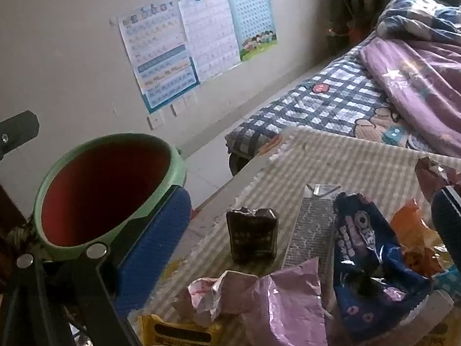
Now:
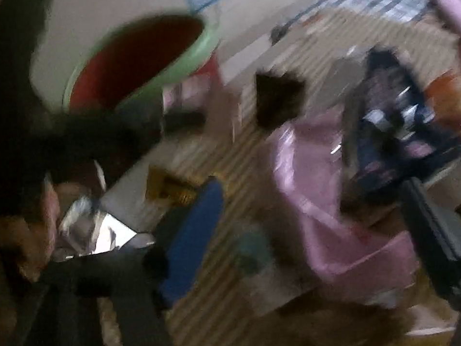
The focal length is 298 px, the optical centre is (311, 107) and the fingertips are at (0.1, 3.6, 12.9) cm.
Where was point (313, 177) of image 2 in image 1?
[302, 324]
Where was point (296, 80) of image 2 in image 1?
[268, 218]
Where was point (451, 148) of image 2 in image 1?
[423, 289]
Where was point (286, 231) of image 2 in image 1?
out of view
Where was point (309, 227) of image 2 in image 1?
out of view
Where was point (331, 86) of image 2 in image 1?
[304, 226]
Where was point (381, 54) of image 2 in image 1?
[349, 198]
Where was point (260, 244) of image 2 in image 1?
out of view
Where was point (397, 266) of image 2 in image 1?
out of view
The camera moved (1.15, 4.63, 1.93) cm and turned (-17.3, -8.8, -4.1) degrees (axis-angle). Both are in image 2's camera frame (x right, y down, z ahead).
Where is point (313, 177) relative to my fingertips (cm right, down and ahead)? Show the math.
In image 1: (302, 324)
Lens distortion: too large to triangulate
Estimated depth ≈ 16.6 cm
Right of the camera = (x - centre x) · depth / focal length = (313 - 311) · 16.6 / 298 = 0.1 cm
Down from the camera = (y - centre y) · depth / focal length = (177 - 107) · 16.6 / 298 = 3.9 cm
From the fingertips = (right, down, depth) - fingertips = (0.1, 3.9, 16.6) - (0.1, 3.6, 12.9) = (0.0, 0.3, 3.7) cm
Would closing now pinch that exact spot? no
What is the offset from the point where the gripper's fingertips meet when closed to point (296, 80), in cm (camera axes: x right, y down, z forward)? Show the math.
In image 1: (268, 218)
Lens distortion: too large to triangulate
Estimated depth ≈ 28.5 cm
Right of the camera = (x - centre x) · depth / focal length = (296 - 311) · 28.5 / 298 = -1.4 cm
Down from the camera = (y - centre y) · depth / focal length = (80 - 107) · 28.5 / 298 = -2.6 cm
From the fingertips = (right, down, depth) - fingertips = (-1.4, -2.6, 28.5) - (0.1, 3.6, 12.9) = (-1.5, -6.2, 15.6) cm
Would closing now pinch that exact spot? no
